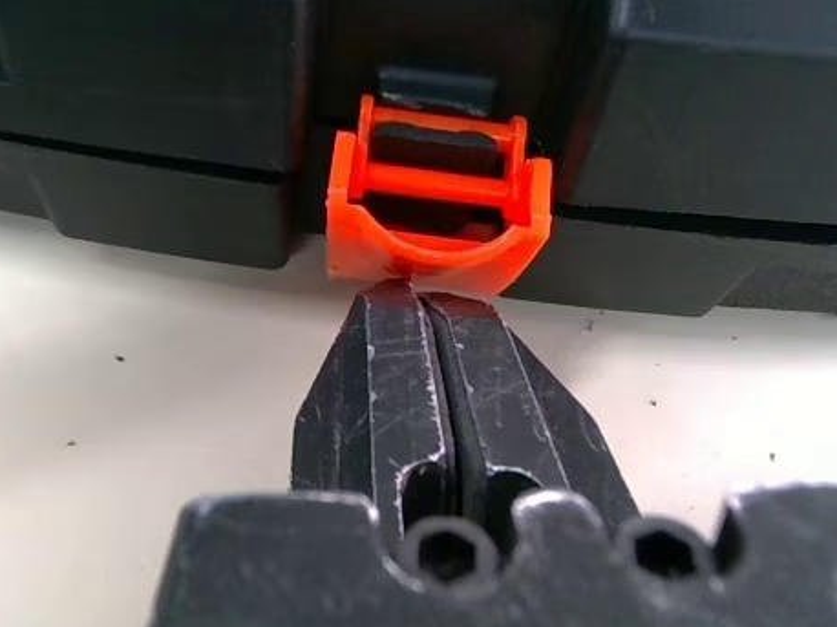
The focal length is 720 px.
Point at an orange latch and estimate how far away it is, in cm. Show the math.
Position in the image: (461, 225)
Edge pixels: (329, 183), (548, 209)
Apparent size = sqrt((548 - 329)^2 + (209 - 183)^2) = 221 px
Actual size: about 2.7 cm
Depth = focal length * actual size / apparent size = 720 * 2.7 / 221 = 8.8 cm
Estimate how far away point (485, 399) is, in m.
0.069
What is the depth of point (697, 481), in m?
0.112
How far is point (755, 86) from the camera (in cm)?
7.8
